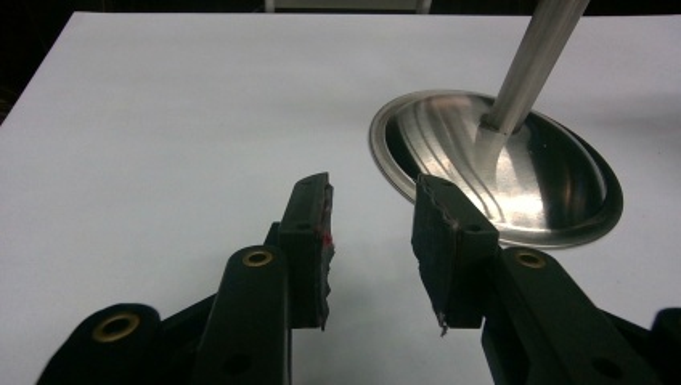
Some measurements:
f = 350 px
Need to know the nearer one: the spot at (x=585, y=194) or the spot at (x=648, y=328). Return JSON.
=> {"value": "spot at (x=648, y=328)"}
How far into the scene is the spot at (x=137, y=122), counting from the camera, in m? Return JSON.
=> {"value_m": 0.198}
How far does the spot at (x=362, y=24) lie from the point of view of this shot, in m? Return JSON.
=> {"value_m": 0.356}
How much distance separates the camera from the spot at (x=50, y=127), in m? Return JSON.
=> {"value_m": 0.186}
